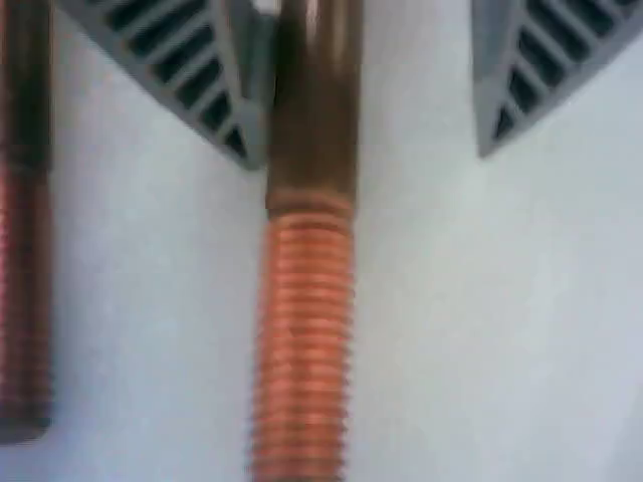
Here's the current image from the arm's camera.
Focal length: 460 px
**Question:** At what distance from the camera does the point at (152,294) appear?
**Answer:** Approximately 12.4 cm

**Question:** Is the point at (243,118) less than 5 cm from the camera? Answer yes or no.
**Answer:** No

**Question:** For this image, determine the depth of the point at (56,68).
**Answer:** Approximately 9.8 cm

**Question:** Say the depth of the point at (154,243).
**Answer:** Approximately 11.7 cm

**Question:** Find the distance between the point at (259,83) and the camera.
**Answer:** Approximately 8.4 cm

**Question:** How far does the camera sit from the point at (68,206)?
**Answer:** Approximately 11.2 cm

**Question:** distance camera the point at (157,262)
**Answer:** Approximately 12.0 cm

